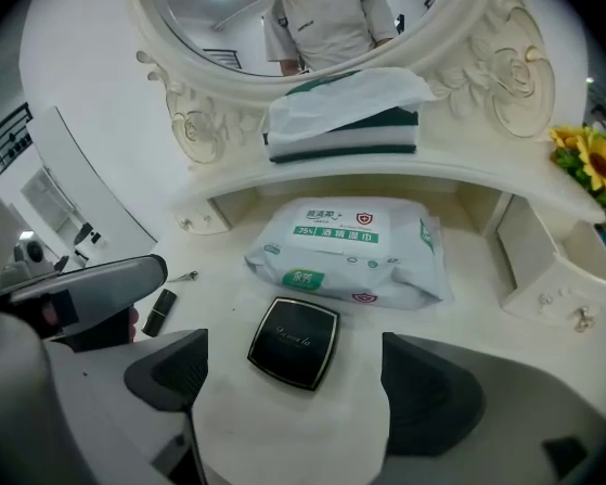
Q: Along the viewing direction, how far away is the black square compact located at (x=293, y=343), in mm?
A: Close to 113 millimeters.
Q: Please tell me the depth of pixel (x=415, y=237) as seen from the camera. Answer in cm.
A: Maybe 12.6 centimeters.
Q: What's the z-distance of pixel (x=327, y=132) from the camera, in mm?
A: About 142 millimeters.
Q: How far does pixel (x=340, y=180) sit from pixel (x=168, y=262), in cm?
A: I'd say 37.0 centimeters.
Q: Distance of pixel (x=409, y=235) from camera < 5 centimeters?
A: nope
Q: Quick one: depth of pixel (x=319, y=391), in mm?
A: Roughly 97 millimeters from the viewpoint.
